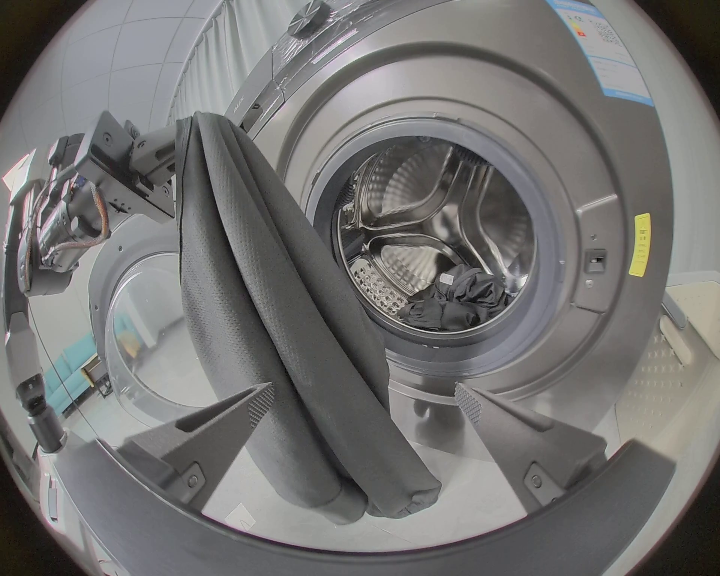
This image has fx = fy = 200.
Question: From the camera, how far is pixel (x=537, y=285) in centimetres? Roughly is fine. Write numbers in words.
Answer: fifteen centimetres

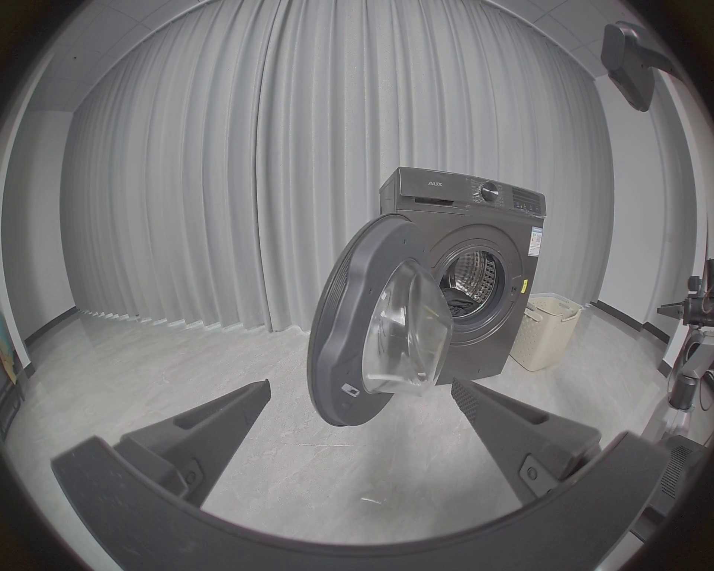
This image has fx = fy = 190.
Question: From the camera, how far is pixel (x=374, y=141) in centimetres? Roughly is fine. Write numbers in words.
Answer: eighty-nine centimetres

